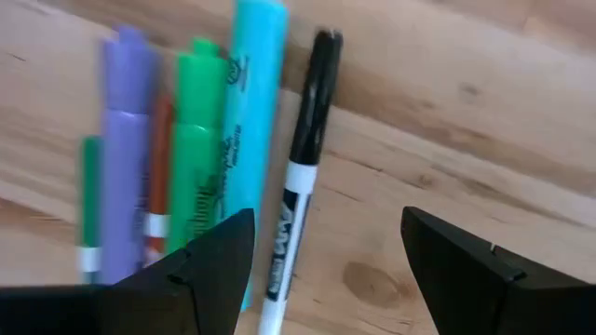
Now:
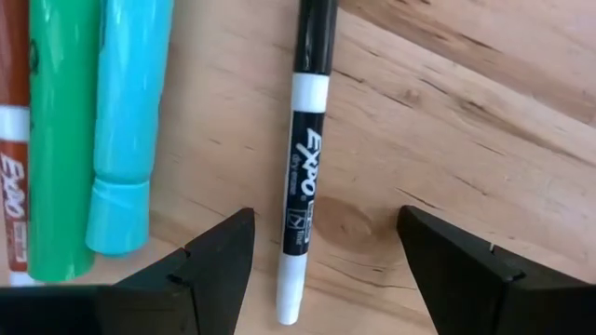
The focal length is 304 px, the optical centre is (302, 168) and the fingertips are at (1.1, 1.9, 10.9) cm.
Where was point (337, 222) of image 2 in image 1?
[366, 283]
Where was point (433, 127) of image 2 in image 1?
[443, 204]
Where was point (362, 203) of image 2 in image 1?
[388, 268]
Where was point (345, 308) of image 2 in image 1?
out of view
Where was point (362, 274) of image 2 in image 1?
[391, 326]
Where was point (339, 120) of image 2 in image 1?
[363, 201]
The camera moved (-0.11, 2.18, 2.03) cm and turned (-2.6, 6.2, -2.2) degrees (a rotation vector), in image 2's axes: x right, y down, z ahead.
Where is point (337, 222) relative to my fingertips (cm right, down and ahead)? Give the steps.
In image 1: (366, 283)
Lens distortion: small
Corrected for the turn = (366, 283) rotated by (2.6, -6.2, 2.2) degrees = (328, 267)
Disparity in y = 267 - 222 = 45 px
Pixels from centre = 267 - 168 = 99 px
Depth = (focal length * move down - pixels from centre * move ahead) / disparity = (304 * 2.18 - 99 * 2.03) / 45 = (662.72 - 200.97) / 45 = 461.75 / 45 = 10.3 cm
Right of the camera = (x - centre x) * depth / focal length = (337 - 302) * 10.3 / 304 = 1.2 cm
Down from the camera = (y - centre y) * depth / focal length = (222 - 168) * 10.3 / 304 = 1.8 cm
From the fingertips = (right, down, depth) - fingertips = (1.2, 1.8, 10.3) - (1.1, 1.9, 10.9) = (0.1, -0.1, -0.6) cm
Between the fingers? yes
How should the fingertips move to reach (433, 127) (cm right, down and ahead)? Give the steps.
In image 1: (443, 204)
Lens distortion: small
Corrected for the turn = (443, 204) rotated by (2.6, -6.2, 2.2) degrees = (403, 193)
Disparity in y = 193 - 127 = 66 px
Pixels from centre = 193 - 168 = 25 px
Depth = (focal length * move down - pixels from centre * move ahead) / disparity = (304 * 2.18 - 25 * 2.03) / 66 = (662.72 - 50.75) / 66 = 611.97 / 66 = 9.3 cm
Right of the camera = (x - centre x) * depth / focal length = (433 - 302) * 9.3 / 304 = 4.0 cm
Down from the camera = (y - centre y) * depth / focal length = (127 - 168) * 9.3 / 304 = -1.3 cm
From the fingertips = (right, down, depth) - fingertips = (4.0, -1.3, 9.3) - (1.1, 1.9, 10.9) = (2.9, -3.2, -1.6) cm
Between the fingers? no
